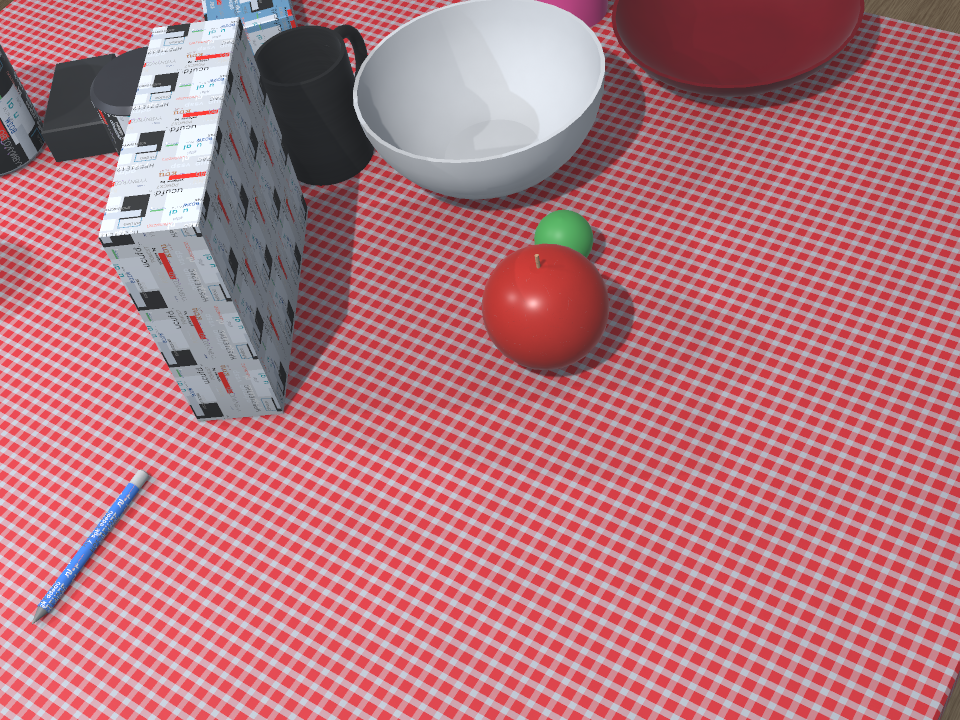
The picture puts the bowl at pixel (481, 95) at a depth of 38.8 inches.
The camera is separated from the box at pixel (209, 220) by 28.4 inches.
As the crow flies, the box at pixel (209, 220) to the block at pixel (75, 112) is 14.2 inches.
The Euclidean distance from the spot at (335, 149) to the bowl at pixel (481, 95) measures 4.9 inches.
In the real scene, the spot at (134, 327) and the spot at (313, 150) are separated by 7.2 inches, point to point.
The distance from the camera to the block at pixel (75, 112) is 40.0 inches.
